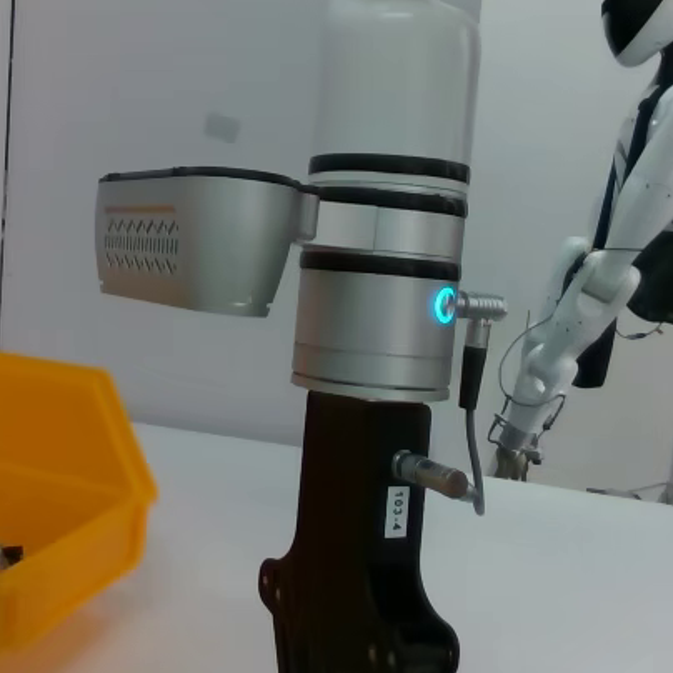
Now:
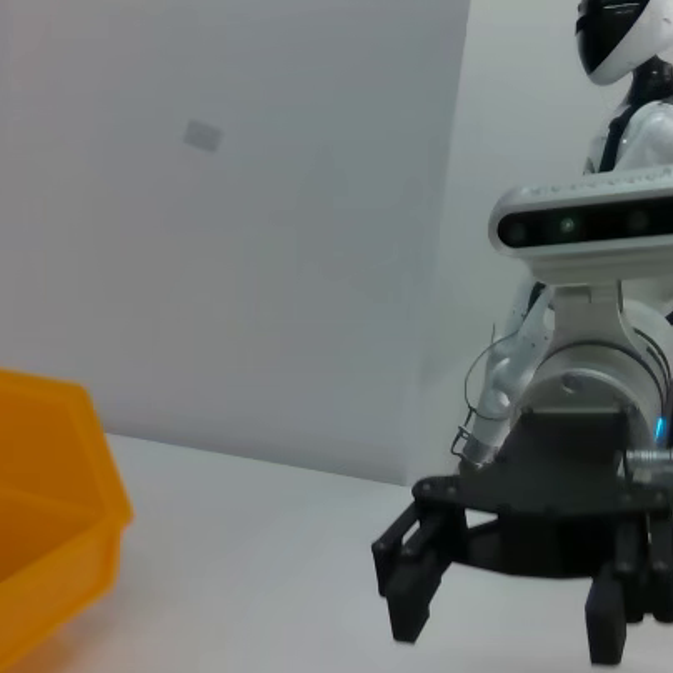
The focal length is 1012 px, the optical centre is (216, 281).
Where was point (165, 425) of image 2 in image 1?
[194, 413]
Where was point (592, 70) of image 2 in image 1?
[619, 51]
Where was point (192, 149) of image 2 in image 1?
[212, 140]
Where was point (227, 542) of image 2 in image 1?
[254, 522]
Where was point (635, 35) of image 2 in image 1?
[662, 15]
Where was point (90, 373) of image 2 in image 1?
[119, 364]
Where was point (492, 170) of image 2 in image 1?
[521, 156]
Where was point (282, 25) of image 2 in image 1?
[297, 16]
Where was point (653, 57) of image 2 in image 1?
out of view
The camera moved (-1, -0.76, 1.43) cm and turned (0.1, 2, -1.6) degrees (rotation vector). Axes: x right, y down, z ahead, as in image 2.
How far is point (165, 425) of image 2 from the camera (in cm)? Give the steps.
In image 1: (194, 413)
Lens distortion: small
With the camera's turn undone = (194, 413) rotated by (-0.1, -2, 1.6) degrees = (155, 414)
Parallax in y = 414 - 425 = -11 px
Pixels from centre = 414 - 281 = 133 px
Depth = (focal length × move down - pixels from centre × move ahead) / parallax = (1012 × (-0.76) - 133 × 1.43) / (-11) = (-769.12 - 190.19) / (-11) = -959.31 / (-11) = 87.2 cm
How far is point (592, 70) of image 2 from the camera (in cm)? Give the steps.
In image 1: (619, 51)
Lens distortion: small
With the camera's turn undone = (619, 51) rotated by (-0.1, -2, 1.6) degrees = (585, 67)
Parallax in x = 585 - 592 = -7 px, too small to triangulate
Estimated depth ≈ 198.9 cm
